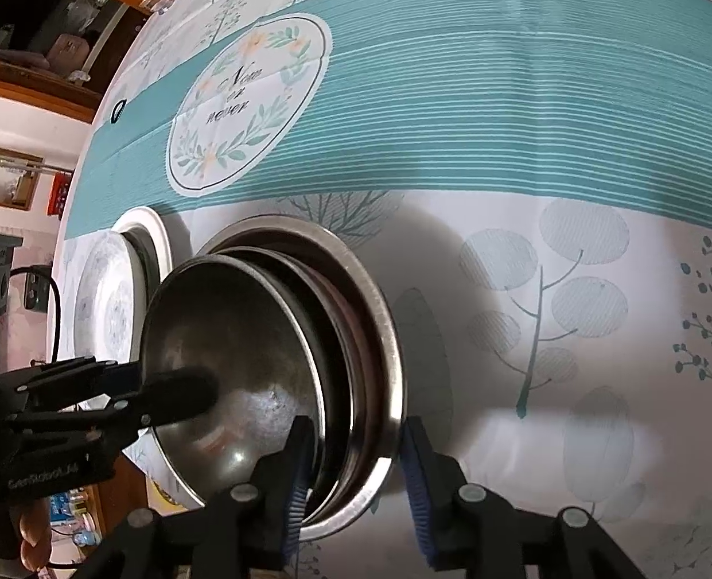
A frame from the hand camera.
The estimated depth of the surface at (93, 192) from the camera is 0.425 meters.
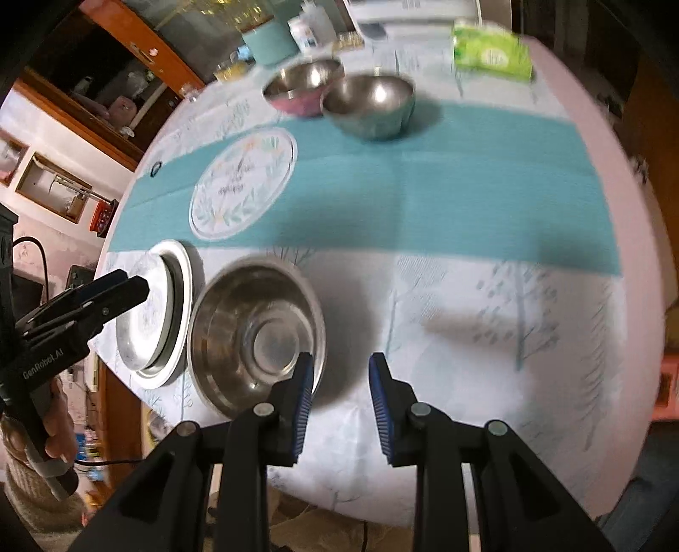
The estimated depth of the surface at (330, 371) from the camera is 0.220 meters.
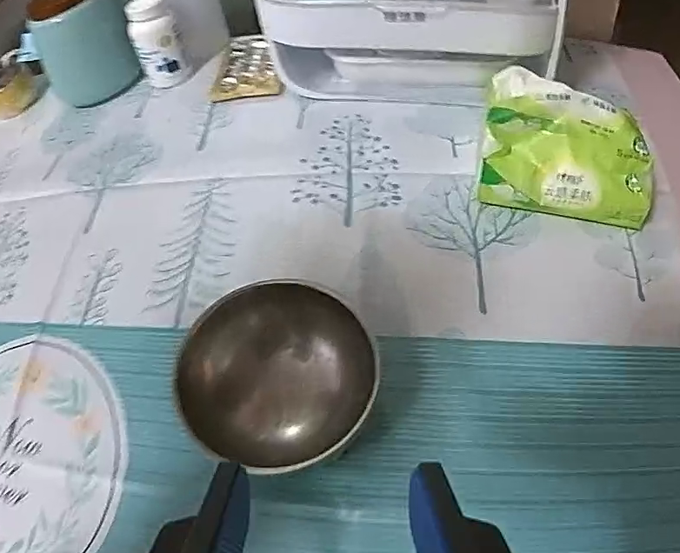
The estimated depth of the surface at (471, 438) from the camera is 0.288 meters.
